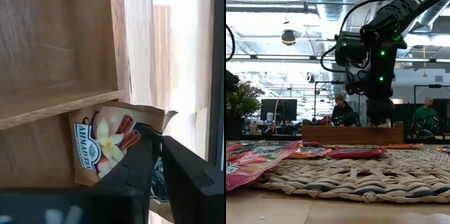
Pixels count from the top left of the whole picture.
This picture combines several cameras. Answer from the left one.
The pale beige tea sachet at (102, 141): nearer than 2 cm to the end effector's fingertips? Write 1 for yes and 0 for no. 0
